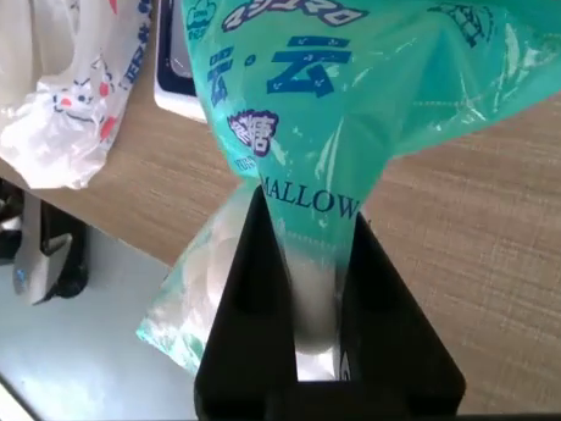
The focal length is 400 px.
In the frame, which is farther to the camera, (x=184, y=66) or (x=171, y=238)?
(x=171, y=238)

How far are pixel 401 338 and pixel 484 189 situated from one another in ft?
0.582

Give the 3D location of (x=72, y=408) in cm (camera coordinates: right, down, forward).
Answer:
(-100.1, 95.3, 186.9)

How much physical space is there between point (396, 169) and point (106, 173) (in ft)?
0.985

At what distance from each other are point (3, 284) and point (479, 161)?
106.44 inches

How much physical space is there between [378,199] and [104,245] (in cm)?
166.3

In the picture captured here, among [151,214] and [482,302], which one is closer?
[482,302]

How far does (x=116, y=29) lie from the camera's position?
1.062 ft

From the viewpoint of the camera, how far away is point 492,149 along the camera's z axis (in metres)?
0.222

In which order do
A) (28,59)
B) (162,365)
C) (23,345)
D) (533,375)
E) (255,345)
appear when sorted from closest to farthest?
(255,345) < (533,375) < (28,59) < (162,365) < (23,345)

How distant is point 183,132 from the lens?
0.347m

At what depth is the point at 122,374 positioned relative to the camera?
1657 mm

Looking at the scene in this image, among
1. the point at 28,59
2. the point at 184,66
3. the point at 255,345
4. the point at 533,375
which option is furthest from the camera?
the point at 28,59

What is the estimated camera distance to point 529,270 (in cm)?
21.3

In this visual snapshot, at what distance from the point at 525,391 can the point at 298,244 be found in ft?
0.659

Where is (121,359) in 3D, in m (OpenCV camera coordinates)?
(-0.674, 0.632, 1.659)

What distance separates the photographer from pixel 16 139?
0.366m

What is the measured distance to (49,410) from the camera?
1.990 meters

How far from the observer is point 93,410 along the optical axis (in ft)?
5.834

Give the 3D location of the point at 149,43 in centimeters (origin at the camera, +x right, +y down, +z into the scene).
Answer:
(-12.1, -15.5, 36.5)

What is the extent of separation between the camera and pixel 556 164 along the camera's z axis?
0.207 meters

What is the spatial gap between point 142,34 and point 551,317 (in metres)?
0.366

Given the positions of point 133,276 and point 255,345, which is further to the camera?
point 133,276
